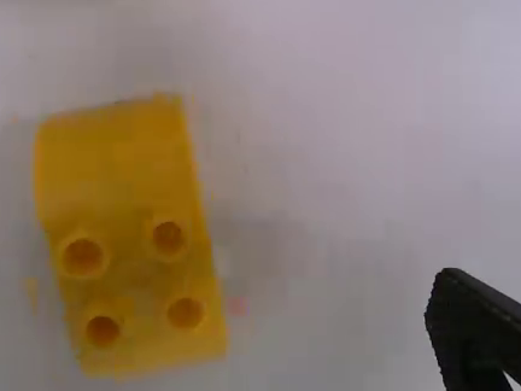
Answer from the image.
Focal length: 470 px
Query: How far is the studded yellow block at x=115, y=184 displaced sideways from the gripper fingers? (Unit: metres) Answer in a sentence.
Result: The off-center distance of the studded yellow block at x=115, y=184 from the gripper centerline is 0.017 m to the left.
